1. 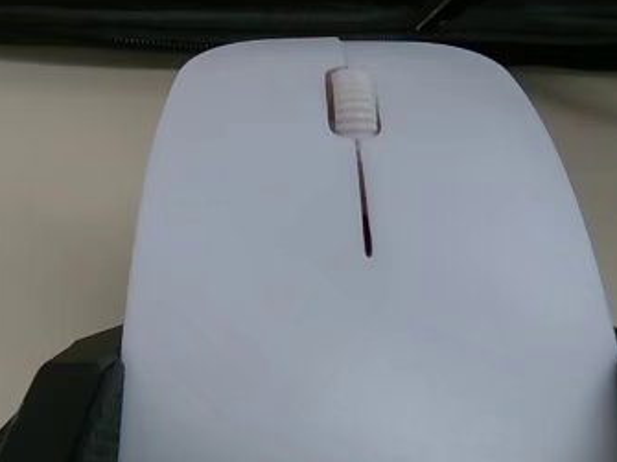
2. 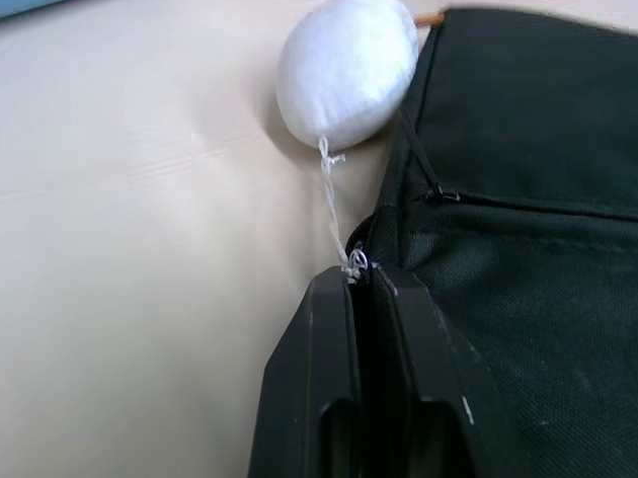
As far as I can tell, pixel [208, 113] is 17.9 centimeters from the camera.
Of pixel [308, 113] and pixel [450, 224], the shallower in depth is pixel [450, 224].
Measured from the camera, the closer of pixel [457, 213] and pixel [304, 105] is pixel [457, 213].
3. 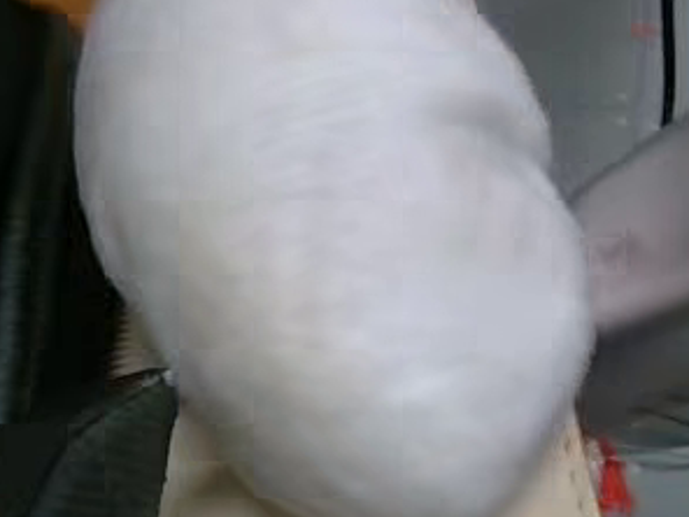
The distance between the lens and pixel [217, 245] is 9.8 centimeters.
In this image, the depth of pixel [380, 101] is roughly 10.4 centimeters.
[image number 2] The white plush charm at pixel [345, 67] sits 13.4 centimeters from the camera.
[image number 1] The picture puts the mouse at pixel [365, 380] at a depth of 7.4 centimeters.
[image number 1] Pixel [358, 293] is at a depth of 8.0 centimeters.
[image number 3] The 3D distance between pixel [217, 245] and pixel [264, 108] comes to 1.6 centimeters.
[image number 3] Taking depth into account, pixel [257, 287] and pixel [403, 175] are 2.0 centimeters apart.
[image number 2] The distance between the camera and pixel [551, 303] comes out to 10.0 centimeters.
